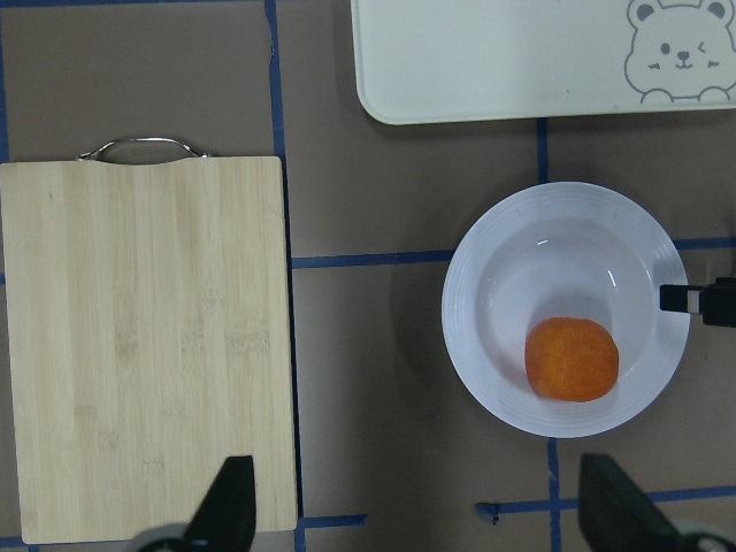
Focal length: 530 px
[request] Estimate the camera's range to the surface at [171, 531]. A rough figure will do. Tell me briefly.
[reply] Along the camera's viewing axis, the surface at [171, 531] is 19 in out.
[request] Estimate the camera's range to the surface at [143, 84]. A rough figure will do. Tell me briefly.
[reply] Along the camera's viewing axis, the surface at [143, 84] is 19 in out.
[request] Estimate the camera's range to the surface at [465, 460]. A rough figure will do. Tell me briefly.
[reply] Along the camera's viewing axis, the surface at [465, 460] is 20 in out.
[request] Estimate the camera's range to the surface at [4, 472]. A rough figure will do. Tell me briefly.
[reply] Along the camera's viewing axis, the surface at [4, 472] is 19 in out.
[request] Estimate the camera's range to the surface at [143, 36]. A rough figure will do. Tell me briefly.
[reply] Along the camera's viewing axis, the surface at [143, 36] is 18 in out.
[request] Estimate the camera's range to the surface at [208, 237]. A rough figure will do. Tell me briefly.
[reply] Along the camera's viewing axis, the surface at [208, 237] is 18 in out.
